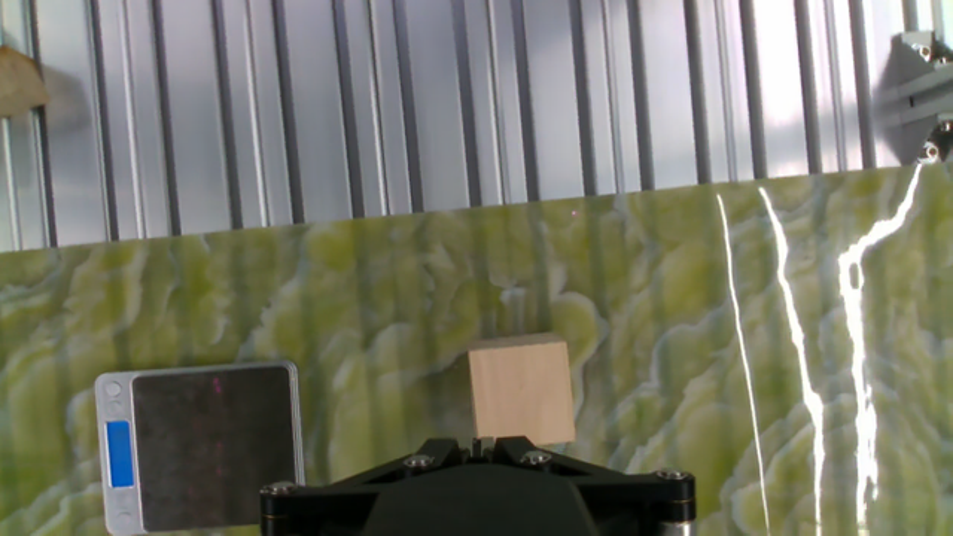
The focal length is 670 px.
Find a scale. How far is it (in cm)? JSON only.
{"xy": [197, 444], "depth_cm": 43.3}
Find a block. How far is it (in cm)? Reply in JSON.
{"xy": [520, 390], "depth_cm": 40.2}
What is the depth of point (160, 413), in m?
0.431
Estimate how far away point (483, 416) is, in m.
0.402
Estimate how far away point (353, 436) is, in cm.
45.3
